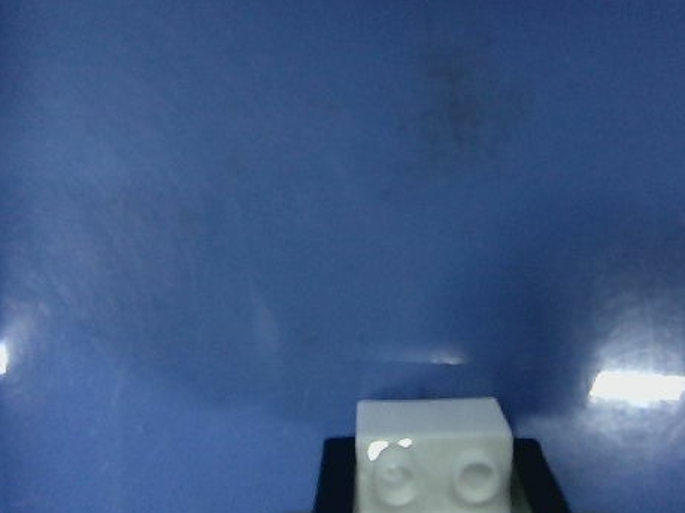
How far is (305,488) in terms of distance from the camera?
0.564ft

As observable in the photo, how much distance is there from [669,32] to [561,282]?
58 mm

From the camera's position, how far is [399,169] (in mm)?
152

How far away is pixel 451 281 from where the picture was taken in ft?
0.513

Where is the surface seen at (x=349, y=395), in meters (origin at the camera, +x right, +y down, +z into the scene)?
(0.002, 0.033, 0.165)

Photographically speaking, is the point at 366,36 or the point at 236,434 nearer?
the point at 366,36

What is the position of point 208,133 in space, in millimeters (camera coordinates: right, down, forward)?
(-30, -27, 154)

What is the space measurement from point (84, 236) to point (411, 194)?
76 mm

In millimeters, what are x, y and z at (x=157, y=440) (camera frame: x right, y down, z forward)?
(-45, 45, 173)

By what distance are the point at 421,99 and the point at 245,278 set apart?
2.24 inches

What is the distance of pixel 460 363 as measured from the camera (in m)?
0.160

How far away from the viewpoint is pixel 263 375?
0.166 m

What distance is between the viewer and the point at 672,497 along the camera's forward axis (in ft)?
0.536

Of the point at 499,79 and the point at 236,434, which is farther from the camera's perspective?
the point at 236,434

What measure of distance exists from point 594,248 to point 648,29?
0.048 m

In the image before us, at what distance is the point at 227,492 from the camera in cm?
17.4

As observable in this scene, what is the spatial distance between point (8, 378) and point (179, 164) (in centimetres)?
6.8

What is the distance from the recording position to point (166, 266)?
0.533ft

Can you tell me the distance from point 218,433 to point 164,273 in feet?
0.135

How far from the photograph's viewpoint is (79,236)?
163mm
